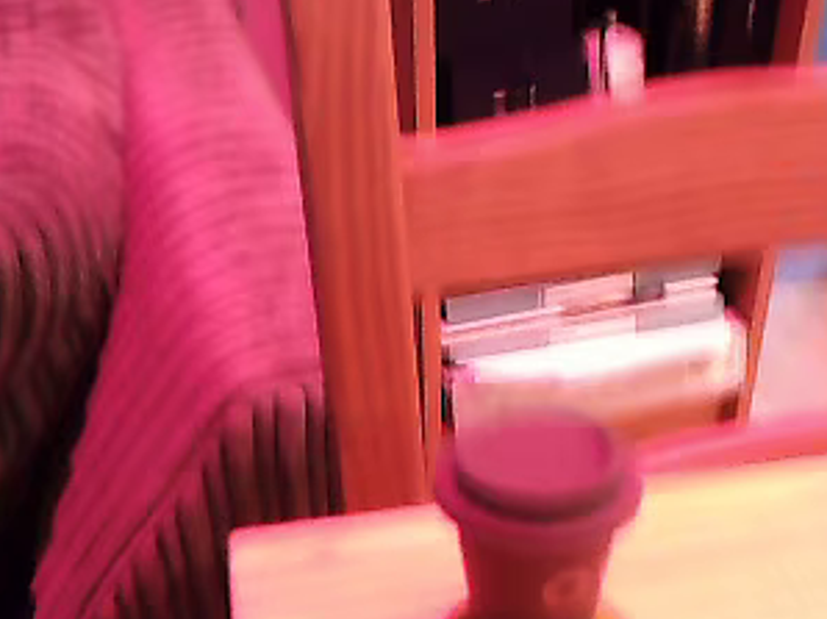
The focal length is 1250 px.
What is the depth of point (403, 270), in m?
0.414
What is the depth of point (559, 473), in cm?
21.4
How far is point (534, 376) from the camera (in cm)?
139.4
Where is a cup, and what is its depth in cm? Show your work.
Location: (539, 487)
Endpoints: (464, 556), (635, 508)
Span in pixels = sqrt((635 - 464)**2 + (556 - 508)**2) = 178 px
True span ~ 3.2 cm
Depth = focal length * true span / span in pixels = 1250 * 3.2 / 178 = 22.5 cm
